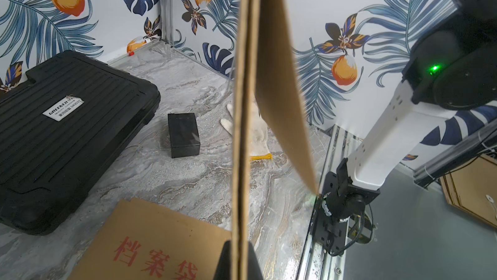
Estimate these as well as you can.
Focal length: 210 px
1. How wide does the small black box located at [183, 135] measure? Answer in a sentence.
A gripper closing on the small black box located at [183, 135] needs an opening of about 0.069 m.
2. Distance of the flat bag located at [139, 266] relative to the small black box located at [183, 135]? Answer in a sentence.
The distance of the small black box located at [183, 135] from the flat bag located at [139, 266] is about 0.263 m.
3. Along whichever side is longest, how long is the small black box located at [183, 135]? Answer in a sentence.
A ruler laid along the small black box located at [183, 135] would read about 0.109 m.
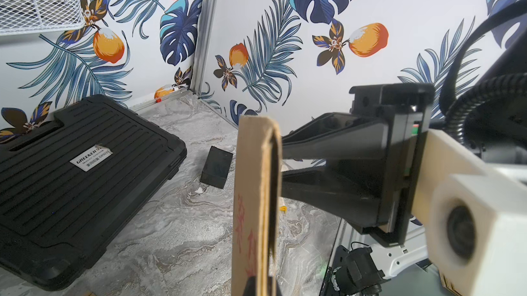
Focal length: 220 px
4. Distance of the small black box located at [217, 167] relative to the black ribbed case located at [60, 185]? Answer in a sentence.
The distance of the black ribbed case located at [60, 185] from the small black box located at [217, 167] is about 0.329 m.
